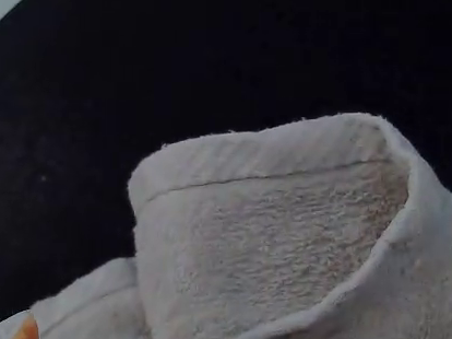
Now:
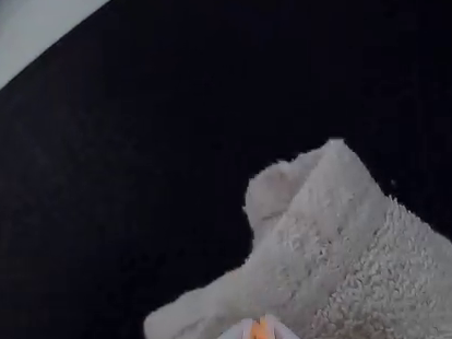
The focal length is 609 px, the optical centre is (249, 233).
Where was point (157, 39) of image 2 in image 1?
[43, 49]
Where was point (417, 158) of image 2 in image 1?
hidden
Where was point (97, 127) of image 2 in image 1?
out of view
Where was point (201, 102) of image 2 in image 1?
[79, 106]
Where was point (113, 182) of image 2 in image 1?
[1, 198]
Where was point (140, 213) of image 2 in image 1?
[24, 227]
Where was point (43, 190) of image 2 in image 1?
out of view
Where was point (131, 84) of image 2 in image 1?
[18, 97]
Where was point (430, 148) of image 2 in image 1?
hidden
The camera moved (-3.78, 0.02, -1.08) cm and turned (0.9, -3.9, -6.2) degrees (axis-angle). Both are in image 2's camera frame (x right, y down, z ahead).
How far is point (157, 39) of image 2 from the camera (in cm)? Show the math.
Same point in image 1: (43, 49)
Lens distortion: too large to triangulate
Depth by eye ≈ 39.2 cm
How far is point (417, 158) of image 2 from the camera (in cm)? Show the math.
Same point in image 1: hidden, so can't triangulate
Depth by eye ≈ 25.9 cm
